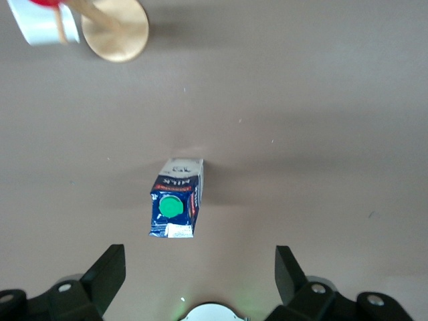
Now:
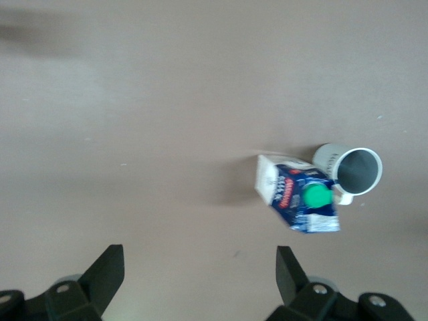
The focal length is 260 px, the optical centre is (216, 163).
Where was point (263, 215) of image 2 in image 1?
[397, 177]
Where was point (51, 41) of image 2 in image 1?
[208, 32]
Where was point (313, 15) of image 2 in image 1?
out of view
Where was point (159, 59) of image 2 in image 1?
[308, 39]
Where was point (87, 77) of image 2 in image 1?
[241, 63]
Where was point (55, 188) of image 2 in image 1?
[210, 168]
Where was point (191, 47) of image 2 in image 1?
[339, 24]
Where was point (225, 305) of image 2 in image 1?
[357, 261]
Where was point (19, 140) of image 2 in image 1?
[179, 127]
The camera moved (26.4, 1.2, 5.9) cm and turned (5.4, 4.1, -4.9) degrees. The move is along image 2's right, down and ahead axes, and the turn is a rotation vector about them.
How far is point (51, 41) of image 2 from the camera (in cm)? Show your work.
Match in image 1: (208, 32)
Lens distortion: small
With the camera's turn undone = (208, 32) rotated by (-5.4, -4.1, 4.9) degrees = (200, 60)
Disparity in x = 200 - 51 = 149 px
Pixels from centre = 200 - 216 = -16 px
Depth = (focal length * move right - pixels from centre * move ahead) / disparity = (260 * 26.4 - (-16) * 5.9) / 149 = (6864 - (-94.4)) / 149 = 6958.4 / 149 = 46.7 cm
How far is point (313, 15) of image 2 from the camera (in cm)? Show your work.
Match in image 1: out of view, so can't triangulate
Estimated depth ≈ 46.9 cm
